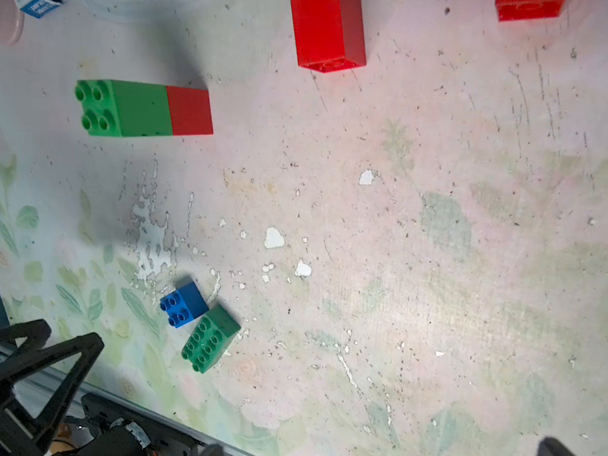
Camera distance of pixel (307, 223)?
(A) 49.5cm
(B) 29.3cm
B
Camera distance of pixel (6, 188)?
(A) 12.6cm
(B) 50.9cm
(C) 102.3cm
(D) 25.3cm
B
Camera distance of pixel (494, 405)?
(A) 24.2cm
(B) 34.2cm
(C) 17.0cm
A
Camera distance of pixel (373, 14)?
(A) 6.1cm
(B) 11.8cm
(C) 22.9cm
C
Camera distance of pixel (312, 290)?
(A) 104.1cm
(B) 30.7cm
(C) 16.7cm
(D) 56.5cm
B
Camera distance of pixel (478, 44)?
(A) 36.6cm
(B) 20.0cm
(C) 66.9cm
(D) 122.4cm
B
How far is it from pixel (126, 410) over to pixel (478, 44)?
(A) 19.4cm
(B) 11.4cm
(C) 33.0cm
(D) 56.0cm
D
Compute the depth of pixel (126, 410) in camera coordinates.
(A) 76.0cm
(B) 51.0cm
(C) 169.1cm
(D) 113.4cm
B
